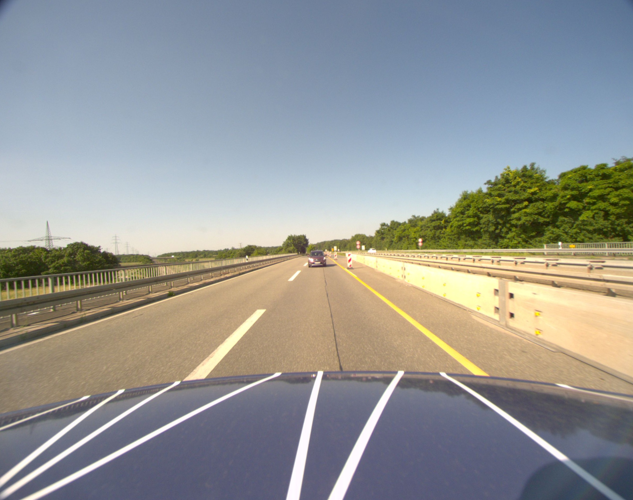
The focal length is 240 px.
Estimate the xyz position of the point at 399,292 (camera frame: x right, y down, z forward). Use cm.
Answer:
(309, 158, 877)

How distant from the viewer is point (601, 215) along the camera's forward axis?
67.1ft

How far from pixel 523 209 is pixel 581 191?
22.6 ft

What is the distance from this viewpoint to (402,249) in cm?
5878

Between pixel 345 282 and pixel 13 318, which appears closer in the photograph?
pixel 13 318

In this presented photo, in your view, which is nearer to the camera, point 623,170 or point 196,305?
point 196,305

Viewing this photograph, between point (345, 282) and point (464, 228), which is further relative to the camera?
point (464, 228)

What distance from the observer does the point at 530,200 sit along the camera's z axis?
29314 mm

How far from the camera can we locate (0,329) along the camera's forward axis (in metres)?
5.69

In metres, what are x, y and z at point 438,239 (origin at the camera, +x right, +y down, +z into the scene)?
(23.52, -1.98, 45.55)

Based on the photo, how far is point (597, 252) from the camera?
17.7m

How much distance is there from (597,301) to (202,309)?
1073 centimetres

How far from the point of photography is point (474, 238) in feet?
116

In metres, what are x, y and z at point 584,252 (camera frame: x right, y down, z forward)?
(21.21, 0.19, 18.48)

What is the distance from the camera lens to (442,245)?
45.5 meters

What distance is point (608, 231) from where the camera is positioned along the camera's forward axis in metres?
20.5

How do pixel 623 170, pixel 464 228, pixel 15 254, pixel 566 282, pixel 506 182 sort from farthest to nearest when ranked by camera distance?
pixel 15 254
pixel 464 228
pixel 506 182
pixel 623 170
pixel 566 282

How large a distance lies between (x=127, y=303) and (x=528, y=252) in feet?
104

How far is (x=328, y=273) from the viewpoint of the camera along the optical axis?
16.1 metres

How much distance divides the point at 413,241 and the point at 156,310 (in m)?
65.5

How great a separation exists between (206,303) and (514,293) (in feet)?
32.8

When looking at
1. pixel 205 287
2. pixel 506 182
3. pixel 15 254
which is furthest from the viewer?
pixel 15 254

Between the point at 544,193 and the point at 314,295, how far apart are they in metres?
30.7
